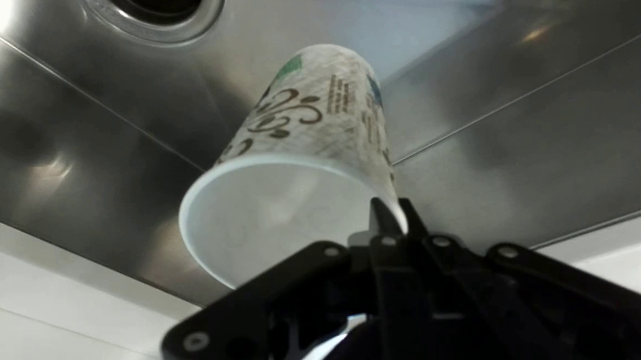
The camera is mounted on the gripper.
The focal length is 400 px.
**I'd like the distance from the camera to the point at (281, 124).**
5.9 inches.

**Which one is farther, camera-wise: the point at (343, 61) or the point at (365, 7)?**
The point at (365, 7).

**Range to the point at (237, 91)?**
15.0 inches.

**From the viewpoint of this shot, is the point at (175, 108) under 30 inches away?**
Yes.

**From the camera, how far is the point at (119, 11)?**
12.9 inches.

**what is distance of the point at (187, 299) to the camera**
14.3 inches.

